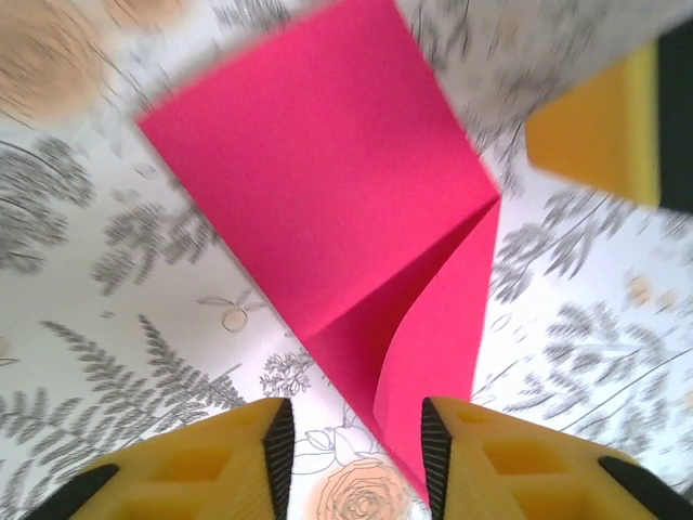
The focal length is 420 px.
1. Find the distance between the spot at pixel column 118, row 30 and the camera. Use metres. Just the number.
0.136
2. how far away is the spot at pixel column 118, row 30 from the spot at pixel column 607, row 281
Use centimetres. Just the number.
22.1
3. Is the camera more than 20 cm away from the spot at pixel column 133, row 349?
no
